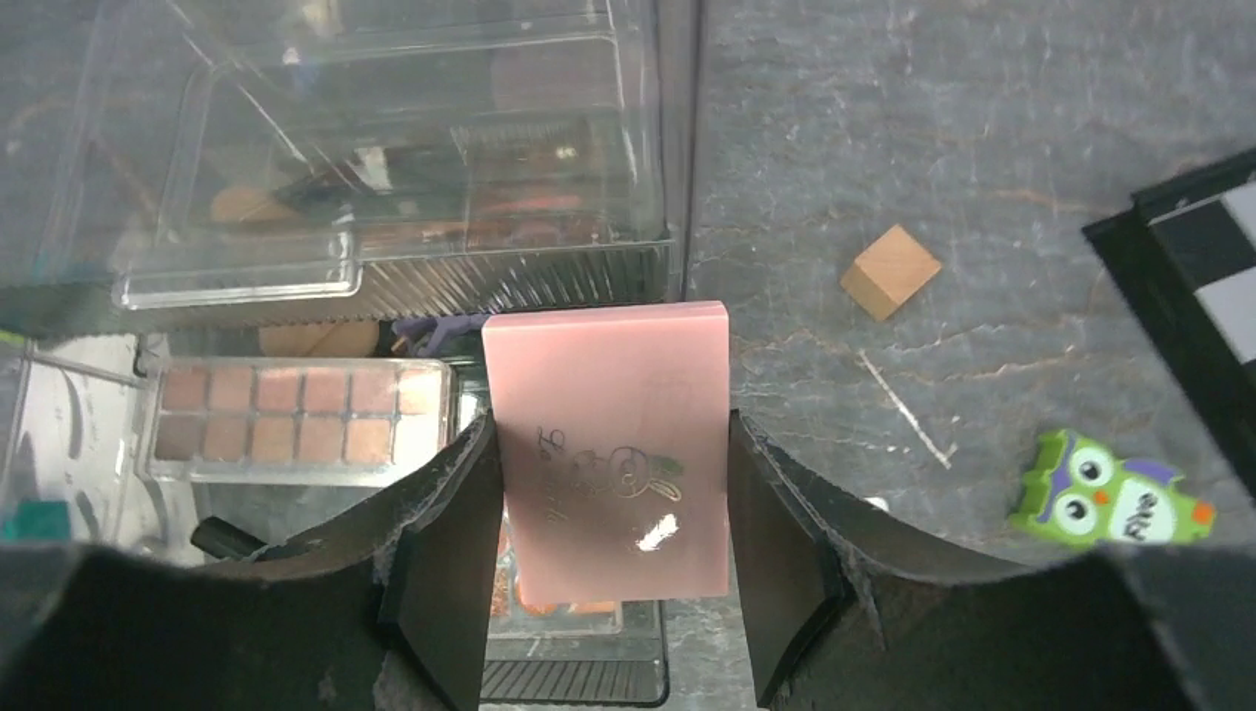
The side of the image the pink compact must move toward to reach the tan wooden cube at 890,271 is the right.
Toward the pink compact, the tan wooden cube at 890,271 must move in the image in this vertical direction: down.
Pushing the pink compact to the tan wooden cube at 890,271 moves it, in depth from the camera, farther
